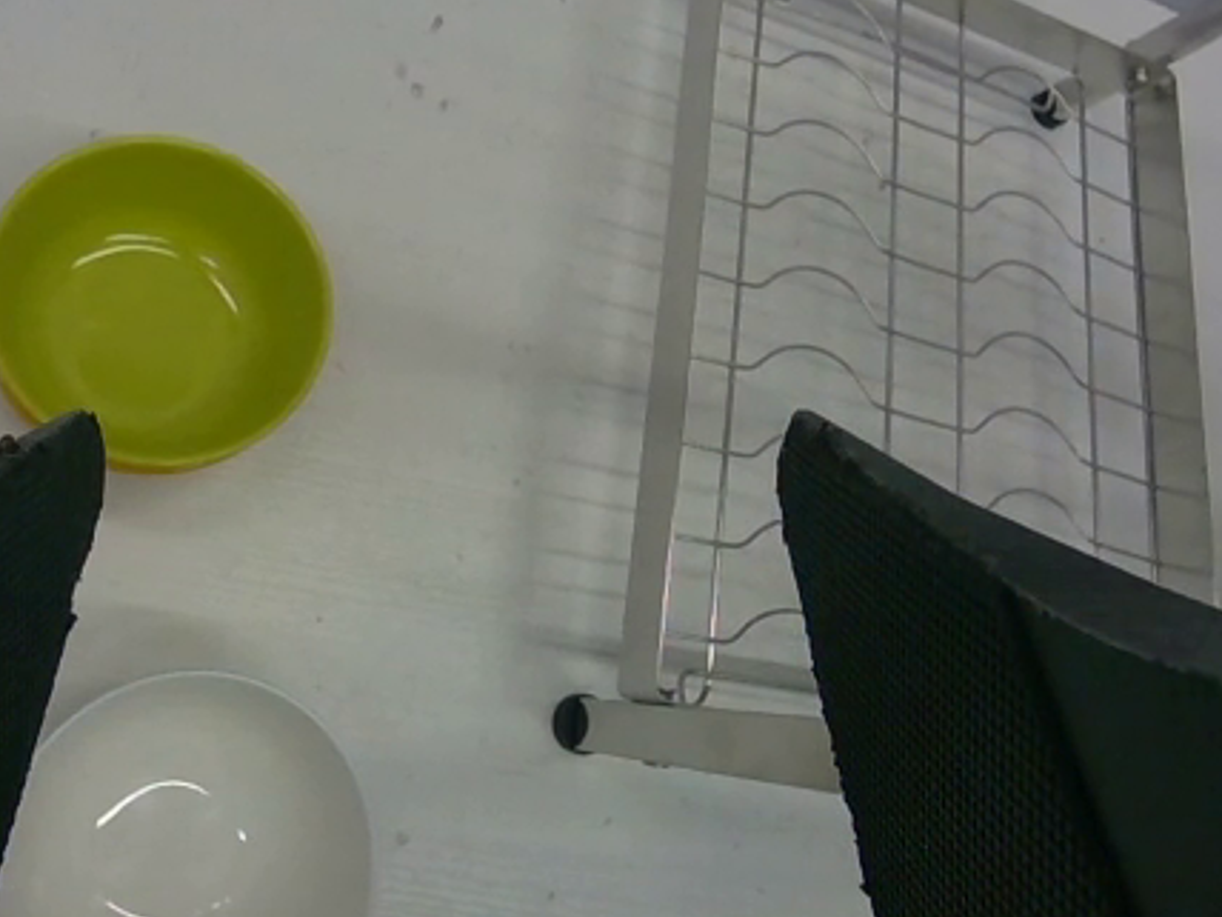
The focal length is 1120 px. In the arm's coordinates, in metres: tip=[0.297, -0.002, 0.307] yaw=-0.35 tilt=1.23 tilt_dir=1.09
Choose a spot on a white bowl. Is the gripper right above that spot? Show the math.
White bowl: pixel (189, 841)
Where the gripper would land: (173, 634)
Gap right in the picture ≈ 0.012 m
Gap up in the picture ≈ -0.069 m
Picture right, in the arm's axes = (cos(yaw), sin(yaw)) = (cos(-0.35), sin(-0.35)) = (0.939, -0.343)
Picture up, in the arm's axes = (-sin(yaw), cos(yaw)) = (0.343, 0.939)
Move = gap right × picture right + gap up × picture up = 0.012 × (0.939, -0.343) + (-0.069) × (0.343, 0.939) = (-0.012, -0.069) m
Goal = tip + move = (0.297, -0.002) + (-0.012, -0.069) = (0.285, -0.071) m
Distance to move = √((-0.012)² + (-0.069)²) = 0.070 m
Lined up (within 0.02 m)? 0.070 ≥ 0.02, so no
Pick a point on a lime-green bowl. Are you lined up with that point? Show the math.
Lime-green bowl: pixel (158, 289)
Where the gripper would land: (173, 634)
Gap right in the picture ≈ -0.022 m
Gap up in the picture ≈ 0.118 m
Picture right, in the arm's axes = (cos(yaw), sin(yaw)) = (cos(-0.35), sin(-0.35)) = (0.939, -0.343)
Picture up, in the arm's axes = (-sin(yaw), cos(yaw)) = (0.343, 0.939)
Move = gap right × picture right + gap up × picture up = -0.022 × (0.939, -0.343) + 0.118 × (0.343, 0.939) = (0.020, 0.118) m
Goal = tip + move = (0.297, -0.002) + (0.020, 0.118) = (0.317, 0.116) m
Distance to move = √(0.020² + 0.118²) = 0.120 m
Lined up (within 0.02 m)? 0.120 ≥ 0.02, so no
